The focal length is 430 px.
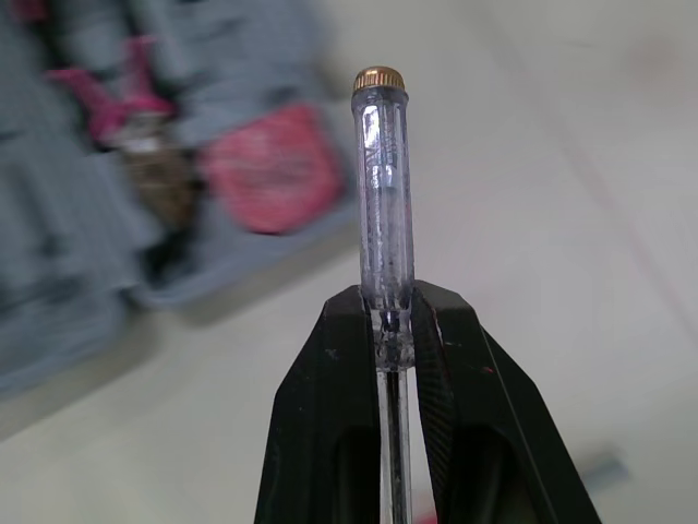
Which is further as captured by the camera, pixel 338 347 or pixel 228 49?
pixel 228 49

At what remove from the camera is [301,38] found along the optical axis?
217 millimetres

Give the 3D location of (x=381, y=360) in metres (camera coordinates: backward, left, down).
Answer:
(-0.093, -0.007, 0.021)

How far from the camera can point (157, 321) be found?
205 millimetres

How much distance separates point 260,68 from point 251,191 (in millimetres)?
68

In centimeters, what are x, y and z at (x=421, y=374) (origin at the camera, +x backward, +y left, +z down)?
(-8.2, -1.4, 2.2)

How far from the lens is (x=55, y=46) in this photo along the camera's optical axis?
21.1 centimetres

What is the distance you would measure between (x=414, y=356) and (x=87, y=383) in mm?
177

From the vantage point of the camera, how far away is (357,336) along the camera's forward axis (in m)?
0.07

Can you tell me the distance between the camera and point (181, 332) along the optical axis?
20.6cm

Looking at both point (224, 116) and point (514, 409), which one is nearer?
point (514, 409)

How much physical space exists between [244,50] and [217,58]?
15mm

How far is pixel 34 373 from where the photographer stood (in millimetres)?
185

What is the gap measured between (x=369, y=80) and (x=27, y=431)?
216 mm

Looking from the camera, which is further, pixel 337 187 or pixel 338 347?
pixel 337 187

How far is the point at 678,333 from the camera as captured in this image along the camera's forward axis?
235 millimetres

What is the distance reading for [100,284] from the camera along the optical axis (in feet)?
0.64

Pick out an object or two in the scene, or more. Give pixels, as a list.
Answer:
- clear-handled tester screwdriver [381, 186]
